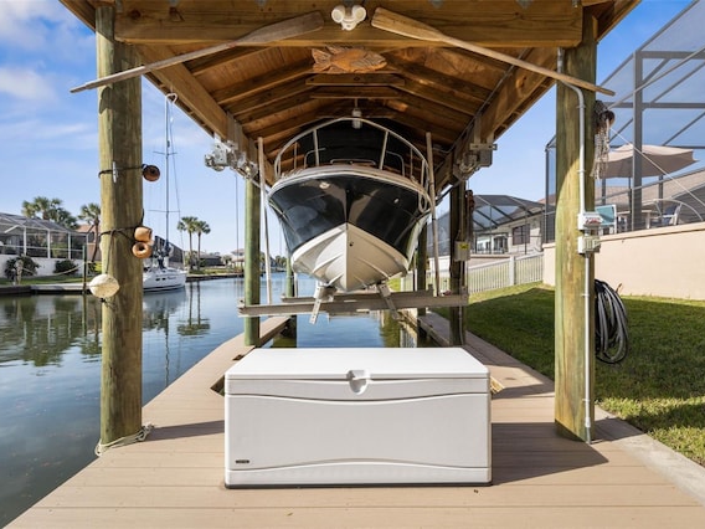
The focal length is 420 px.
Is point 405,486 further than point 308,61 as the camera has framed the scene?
No

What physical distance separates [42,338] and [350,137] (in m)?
10.4

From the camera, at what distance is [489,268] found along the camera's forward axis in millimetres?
14853

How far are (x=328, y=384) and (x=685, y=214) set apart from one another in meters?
8.55

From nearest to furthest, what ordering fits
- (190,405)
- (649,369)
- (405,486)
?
(405,486)
(190,405)
(649,369)

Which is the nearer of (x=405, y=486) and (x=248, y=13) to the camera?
(x=405, y=486)

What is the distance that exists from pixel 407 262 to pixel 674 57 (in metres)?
7.60

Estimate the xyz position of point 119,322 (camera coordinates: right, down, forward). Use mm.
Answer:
(-1583, 393, 2868)

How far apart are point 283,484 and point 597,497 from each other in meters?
1.63

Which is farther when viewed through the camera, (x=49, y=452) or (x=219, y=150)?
(x=219, y=150)

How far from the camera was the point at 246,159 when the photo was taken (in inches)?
222

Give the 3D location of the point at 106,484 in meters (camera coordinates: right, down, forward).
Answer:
(-1.35, 1.21, 2.31)

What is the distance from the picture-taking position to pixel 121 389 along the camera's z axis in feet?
9.38

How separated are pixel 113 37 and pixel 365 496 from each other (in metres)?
3.35

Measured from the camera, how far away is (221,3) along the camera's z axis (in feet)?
9.67

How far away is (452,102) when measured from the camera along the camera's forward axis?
16.0 ft

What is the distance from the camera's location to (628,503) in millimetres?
2117

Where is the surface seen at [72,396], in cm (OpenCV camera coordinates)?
(-396, 187, 596)

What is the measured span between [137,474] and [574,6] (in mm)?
4094

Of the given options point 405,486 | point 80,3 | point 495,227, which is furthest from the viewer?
point 495,227

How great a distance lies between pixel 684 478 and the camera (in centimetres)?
234

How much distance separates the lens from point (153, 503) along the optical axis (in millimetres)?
2149

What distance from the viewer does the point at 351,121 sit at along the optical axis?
523cm
